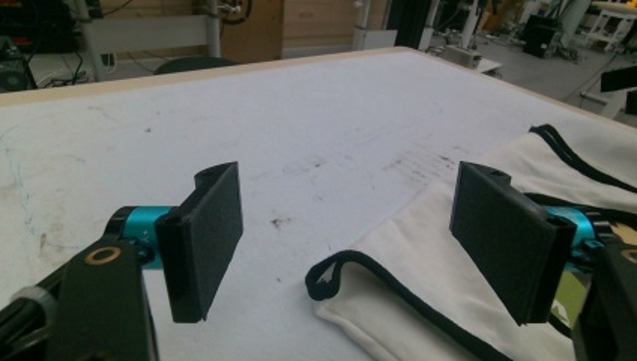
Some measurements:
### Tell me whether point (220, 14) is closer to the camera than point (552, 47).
yes

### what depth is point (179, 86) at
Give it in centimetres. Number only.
36.4

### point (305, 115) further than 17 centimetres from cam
yes

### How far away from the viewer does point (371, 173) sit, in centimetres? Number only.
27.5

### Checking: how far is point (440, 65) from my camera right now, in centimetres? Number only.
62.0

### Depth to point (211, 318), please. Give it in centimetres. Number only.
15.3

